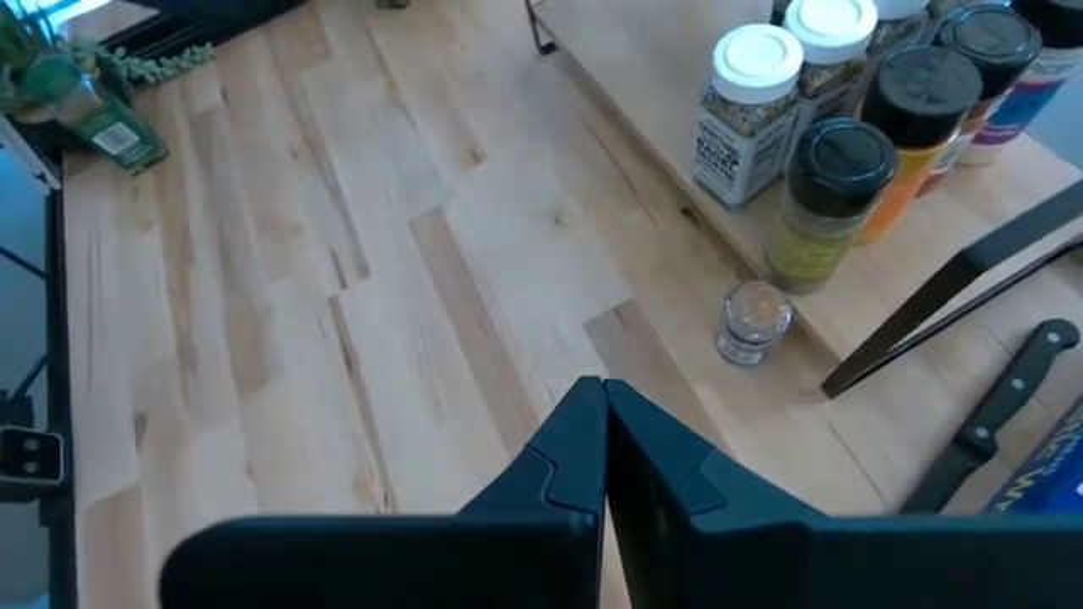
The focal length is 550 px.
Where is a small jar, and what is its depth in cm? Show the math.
Location: (747, 93)
Edge pixels: (702, 110), (792, 122)
Apparent size = sqrt((792 - 702)^2 + (122 - 110)^2) = 91 px
Real size ≈ 5.0 cm
Depth = focal length * real size / apparent size = 550 * 5.0 / 91 = 30.2 cm
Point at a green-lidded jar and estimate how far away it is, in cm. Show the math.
Location: (65, 90)
Edge pixels: (78, 133), (111, 95)
Apparent size = sqrt((111 - 78)^2 + (133 - 95)^2) = 50 px
Real size ≈ 4.7 cm
Depth = focal length * real size / apparent size = 550 * 4.7 / 50 = 51.7 cm
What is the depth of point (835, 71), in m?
0.289
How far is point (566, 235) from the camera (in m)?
0.435
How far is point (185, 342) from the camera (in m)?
0.458
